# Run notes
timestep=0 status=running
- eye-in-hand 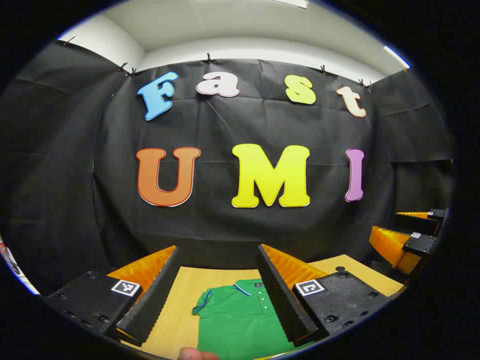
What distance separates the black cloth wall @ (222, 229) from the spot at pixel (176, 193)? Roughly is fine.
25 cm
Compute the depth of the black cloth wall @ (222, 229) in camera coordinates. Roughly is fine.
60 cm
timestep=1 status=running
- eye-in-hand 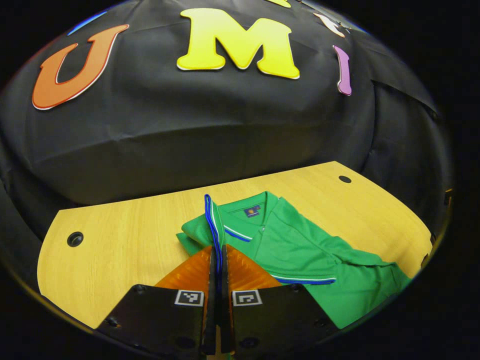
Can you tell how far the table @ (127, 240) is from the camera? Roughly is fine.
23 cm
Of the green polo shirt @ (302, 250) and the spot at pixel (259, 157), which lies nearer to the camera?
the green polo shirt @ (302, 250)
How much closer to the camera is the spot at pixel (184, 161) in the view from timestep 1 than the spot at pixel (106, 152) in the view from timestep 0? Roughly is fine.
18 cm
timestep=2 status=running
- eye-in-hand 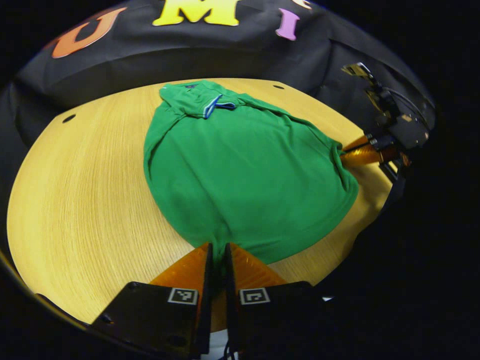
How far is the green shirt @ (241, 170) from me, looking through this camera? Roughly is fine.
18 cm
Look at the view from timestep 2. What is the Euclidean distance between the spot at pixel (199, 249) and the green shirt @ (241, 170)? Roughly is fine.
11 cm
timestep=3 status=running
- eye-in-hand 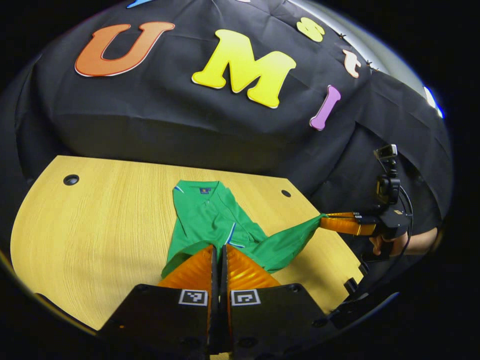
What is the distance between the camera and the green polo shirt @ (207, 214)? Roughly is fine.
37 cm
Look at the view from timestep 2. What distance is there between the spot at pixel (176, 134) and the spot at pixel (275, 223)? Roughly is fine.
19 cm
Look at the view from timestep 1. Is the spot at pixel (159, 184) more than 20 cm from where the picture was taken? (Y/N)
Y
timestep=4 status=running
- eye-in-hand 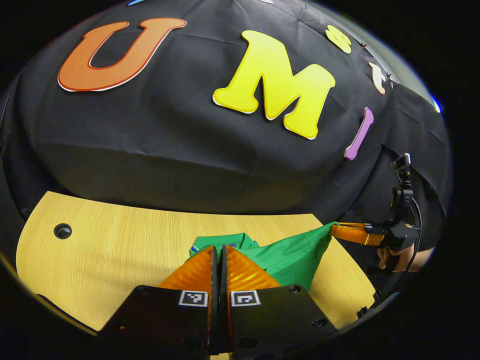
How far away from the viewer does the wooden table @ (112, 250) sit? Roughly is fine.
22 cm
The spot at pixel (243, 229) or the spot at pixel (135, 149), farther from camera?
the spot at pixel (243, 229)
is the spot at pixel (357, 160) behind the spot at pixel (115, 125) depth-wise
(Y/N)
Y
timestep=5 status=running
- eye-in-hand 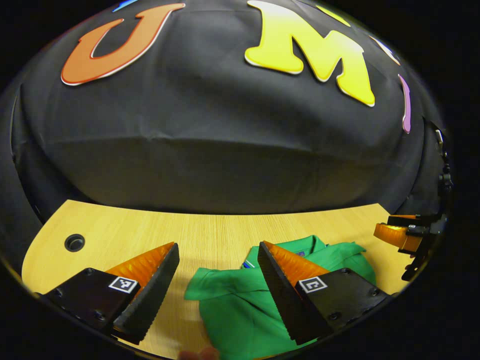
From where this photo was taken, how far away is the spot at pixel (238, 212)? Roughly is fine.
34 cm
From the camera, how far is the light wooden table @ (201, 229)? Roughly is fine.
28 cm
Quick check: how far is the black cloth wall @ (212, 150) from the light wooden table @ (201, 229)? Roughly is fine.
17 cm
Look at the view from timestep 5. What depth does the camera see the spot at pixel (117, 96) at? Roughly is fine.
18 cm
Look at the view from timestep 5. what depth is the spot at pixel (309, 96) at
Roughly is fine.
23 cm
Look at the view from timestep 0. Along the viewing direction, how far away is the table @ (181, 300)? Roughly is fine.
35 cm
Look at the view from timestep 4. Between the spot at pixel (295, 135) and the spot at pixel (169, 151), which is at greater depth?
the spot at pixel (295, 135)
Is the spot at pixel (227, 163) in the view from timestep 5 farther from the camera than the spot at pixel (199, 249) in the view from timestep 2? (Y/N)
Y
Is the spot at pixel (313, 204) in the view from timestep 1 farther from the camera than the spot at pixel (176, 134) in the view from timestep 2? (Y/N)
Y
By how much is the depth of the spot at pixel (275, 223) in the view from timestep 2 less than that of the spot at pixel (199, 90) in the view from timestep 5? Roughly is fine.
6 cm
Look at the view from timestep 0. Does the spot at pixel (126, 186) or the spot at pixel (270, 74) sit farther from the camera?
the spot at pixel (270, 74)
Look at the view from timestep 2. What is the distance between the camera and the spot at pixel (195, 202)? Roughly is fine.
15 cm
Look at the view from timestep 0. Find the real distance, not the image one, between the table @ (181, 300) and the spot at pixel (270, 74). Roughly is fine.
118 cm
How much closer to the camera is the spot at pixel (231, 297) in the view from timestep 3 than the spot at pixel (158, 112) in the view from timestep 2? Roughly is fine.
19 cm
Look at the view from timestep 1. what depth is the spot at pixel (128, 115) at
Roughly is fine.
25 cm
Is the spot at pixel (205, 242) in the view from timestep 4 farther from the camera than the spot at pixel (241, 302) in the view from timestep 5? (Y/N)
Y
